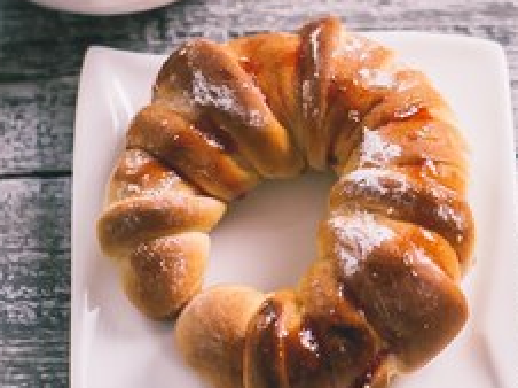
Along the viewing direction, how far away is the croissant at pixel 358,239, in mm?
787 mm
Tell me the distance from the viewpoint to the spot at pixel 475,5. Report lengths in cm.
90.9 cm
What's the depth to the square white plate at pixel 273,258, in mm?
836 mm
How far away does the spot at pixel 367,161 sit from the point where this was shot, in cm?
80.5 cm
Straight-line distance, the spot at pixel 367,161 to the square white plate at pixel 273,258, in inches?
2.4 in
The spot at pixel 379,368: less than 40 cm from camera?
no
